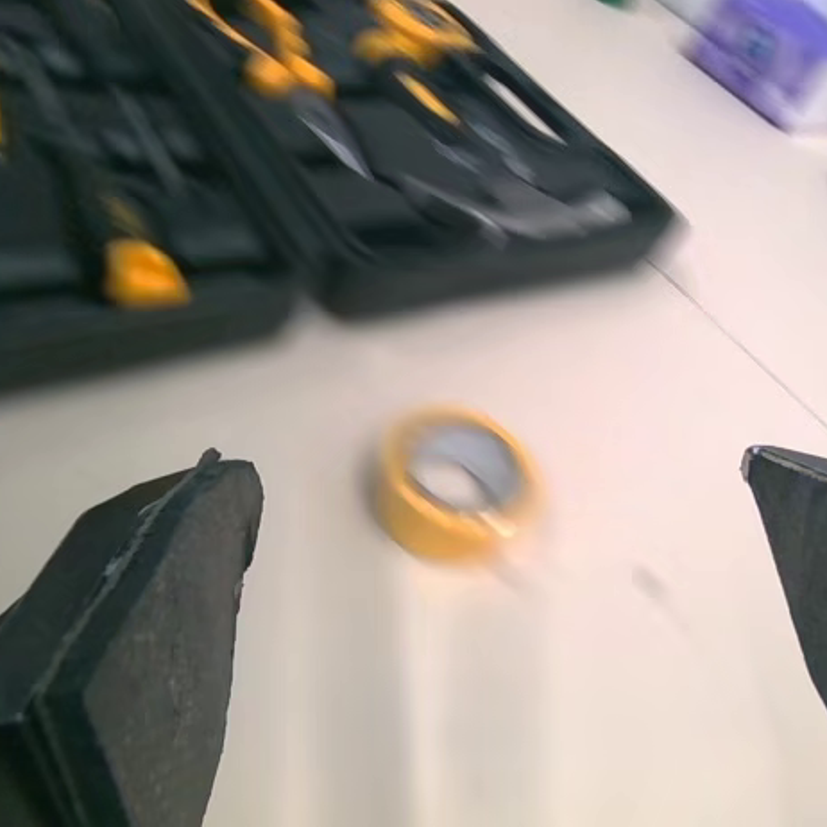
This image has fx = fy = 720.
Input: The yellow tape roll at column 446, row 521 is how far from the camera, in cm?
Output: 19.7cm
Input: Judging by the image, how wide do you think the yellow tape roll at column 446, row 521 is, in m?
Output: 0.048m
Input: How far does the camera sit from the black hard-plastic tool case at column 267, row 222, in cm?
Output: 24.3cm
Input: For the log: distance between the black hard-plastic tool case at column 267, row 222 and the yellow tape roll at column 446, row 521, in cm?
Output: 12.1cm
